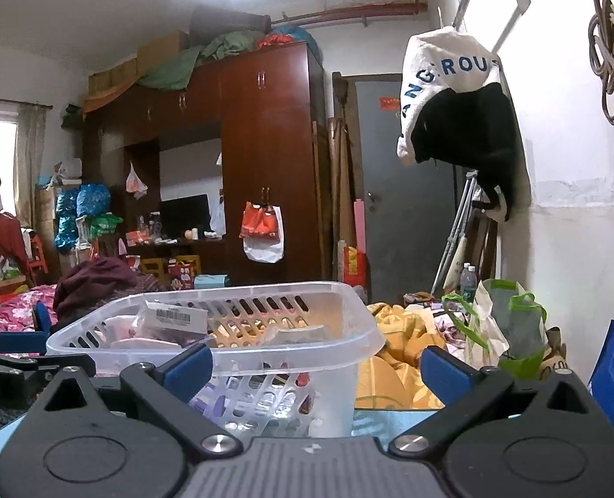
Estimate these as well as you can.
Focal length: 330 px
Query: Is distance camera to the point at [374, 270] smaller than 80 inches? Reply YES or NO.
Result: NO
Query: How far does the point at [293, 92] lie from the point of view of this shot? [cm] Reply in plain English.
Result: From where the picture was taken, the point at [293, 92] is about 238.4 centimeters away.
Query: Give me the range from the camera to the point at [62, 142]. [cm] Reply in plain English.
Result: The estimated depth of the point at [62, 142] from the camera is 302.7 centimeters.
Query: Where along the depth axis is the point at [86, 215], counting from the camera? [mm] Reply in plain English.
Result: The z-distance from the camera to the point at [86, 215] is 2684 millimeters.
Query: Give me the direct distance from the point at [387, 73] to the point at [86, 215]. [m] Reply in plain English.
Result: The distance separating the point at [387, 73] and the point at [86, 215] is roughly 3.154 meters.
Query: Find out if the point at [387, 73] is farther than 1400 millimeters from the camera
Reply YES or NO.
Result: YES
